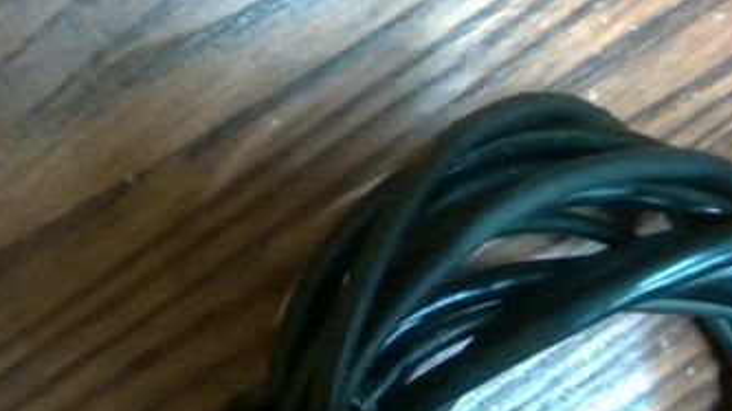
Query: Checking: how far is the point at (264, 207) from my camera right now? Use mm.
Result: 102 mm.
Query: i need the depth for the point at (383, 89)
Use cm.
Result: 10.2 cm.
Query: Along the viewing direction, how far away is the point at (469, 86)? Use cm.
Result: 10.5 cm.
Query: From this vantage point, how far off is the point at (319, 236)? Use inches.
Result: 4.1 in.
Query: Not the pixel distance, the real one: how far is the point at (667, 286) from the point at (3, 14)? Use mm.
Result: 97 mm.
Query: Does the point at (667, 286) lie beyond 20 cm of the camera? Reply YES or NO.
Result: NO.
